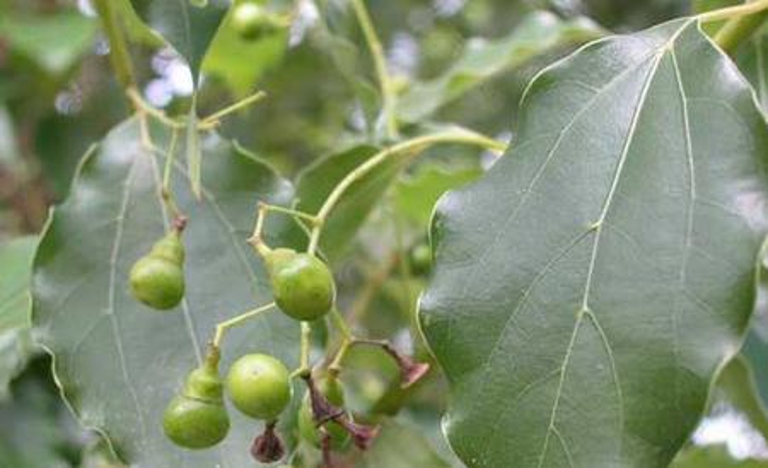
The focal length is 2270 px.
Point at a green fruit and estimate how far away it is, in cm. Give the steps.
Pixel: (197, 412)
Edge pixels: (188, 448), (210, 369)
Apparent size = sqrt((210 - 188)**2 + (448 - 369)**2) = 82 px
Physical size ~ 1.2 cm
Distance from the camera = focal length * physical size / apparent size = 2270 * 1.2 / 82 = 33.2 cm
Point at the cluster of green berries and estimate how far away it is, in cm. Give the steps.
Pixel: (256, 371)
Edge pixels: (140, 258), (366, 446)
Apparent size = sqrt((366 - 140)**2 + (446 - 258)**2) = 294 px
Physical size ~ 4.2 cm
Distance from the camera = focal length * physical size / apparent size = 2270 * 4.2 / 294 = 32.4 cm
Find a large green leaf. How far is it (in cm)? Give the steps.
Pixel: (495, 60)
Edge pixels: (398, 110), (582, 17)
Apparent size = sqrt((582 - 398)**2 + (110 - 17)**2) = 206 px
Physical size ~ 4.3 cm
Distance from the camera = focal length * physical size / apparent size = 2270 * 4.3 / 206 = 47.4 cm
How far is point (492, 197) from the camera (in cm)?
31.9
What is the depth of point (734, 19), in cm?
34.7
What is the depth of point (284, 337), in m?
0.349
